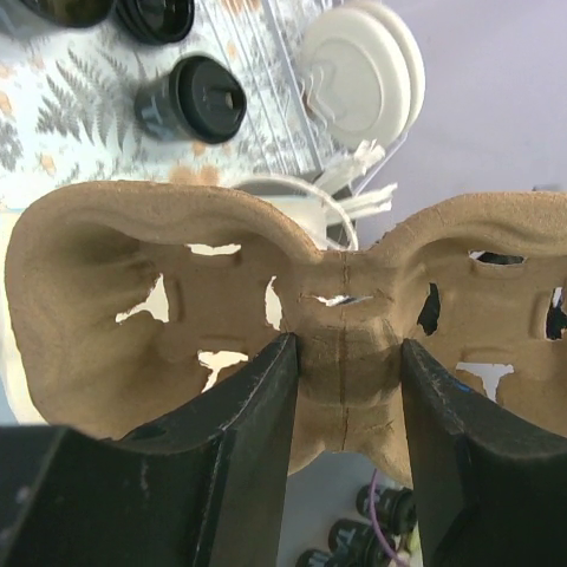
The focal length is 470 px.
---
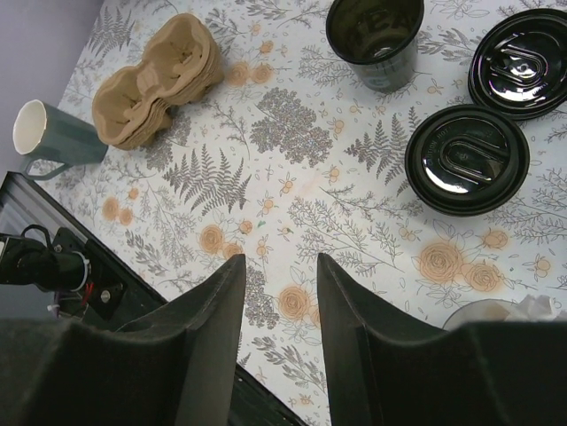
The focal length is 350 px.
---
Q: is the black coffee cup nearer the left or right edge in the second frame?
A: right
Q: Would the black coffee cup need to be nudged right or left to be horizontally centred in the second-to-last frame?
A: right
